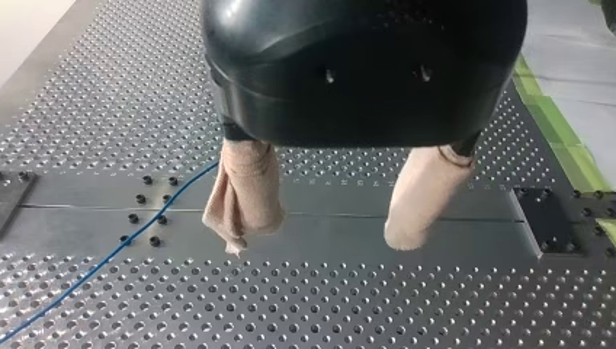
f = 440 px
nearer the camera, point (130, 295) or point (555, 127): Point (130, 295)
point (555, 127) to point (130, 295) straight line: 61 centimetres
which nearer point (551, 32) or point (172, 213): Point (172, 213)
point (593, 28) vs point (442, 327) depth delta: 49 centimetres
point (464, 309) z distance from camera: 44 centimetres
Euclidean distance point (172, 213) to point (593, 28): 92 centimetres
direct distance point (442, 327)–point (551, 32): 73 centimetres
